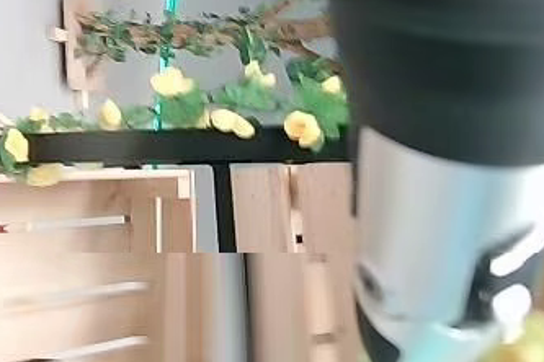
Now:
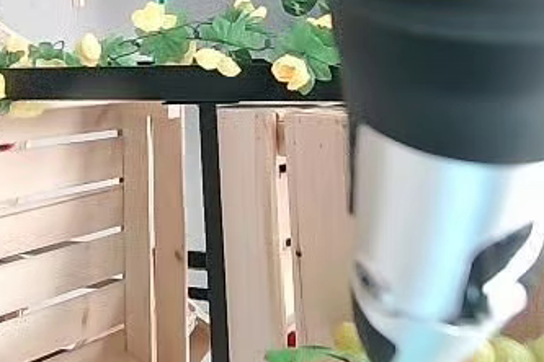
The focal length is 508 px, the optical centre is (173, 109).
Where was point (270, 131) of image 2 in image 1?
[284, 185]
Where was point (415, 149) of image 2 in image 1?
on the gripper
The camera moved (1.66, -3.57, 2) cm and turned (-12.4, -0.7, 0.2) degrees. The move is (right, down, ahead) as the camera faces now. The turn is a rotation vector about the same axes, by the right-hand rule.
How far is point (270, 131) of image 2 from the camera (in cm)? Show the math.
Match in image 1: (284, 185)
Lens distortion: small
Corrected for the turn = (284, 185) rotated by (12.4, 0.7, -0.2) degrees = (290, 74)
Disparity in y = 74 − 131 = -57 px
Pixels from centre = 74 − 109 = -35 px
Depth = (focal length × move down − pixels from centre × move ahead) ÷ disparity = (508 × (-3.57) − (-35) × 2) ÷ (-57) = (-1813.56 − (-70)) ÷ (-57) = -1743.56 ÷ (-57) = 30.6 cm
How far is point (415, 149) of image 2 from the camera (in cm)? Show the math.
Match in image 1: it moves with the camera, so can't triangulate
Estimated depth ≈ 6.7 cm
